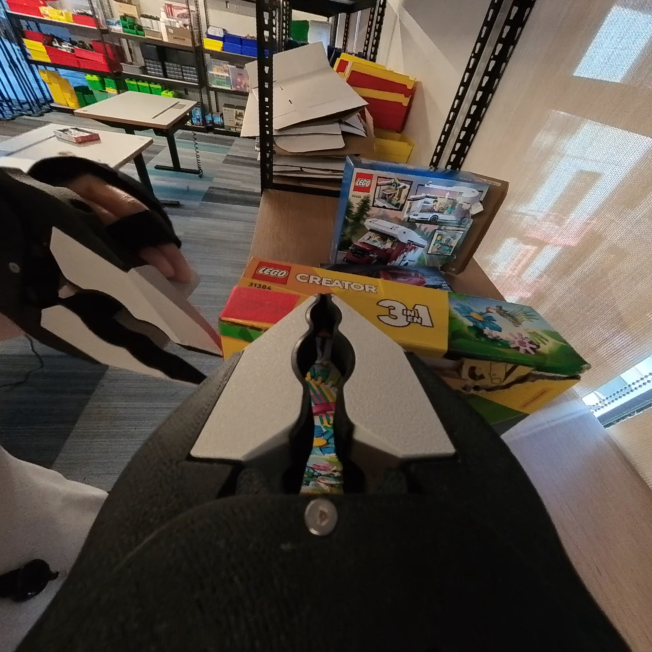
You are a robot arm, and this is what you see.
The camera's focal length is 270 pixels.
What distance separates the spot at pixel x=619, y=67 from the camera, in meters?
Around 0.45m
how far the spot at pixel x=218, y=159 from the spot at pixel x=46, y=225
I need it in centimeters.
Around 514cm
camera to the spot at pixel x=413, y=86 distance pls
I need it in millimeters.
Around 1220mm
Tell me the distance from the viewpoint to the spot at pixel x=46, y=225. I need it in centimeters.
Around 13cm
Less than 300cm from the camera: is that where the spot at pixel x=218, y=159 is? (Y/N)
N
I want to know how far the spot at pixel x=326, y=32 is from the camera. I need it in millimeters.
Around 3685mm
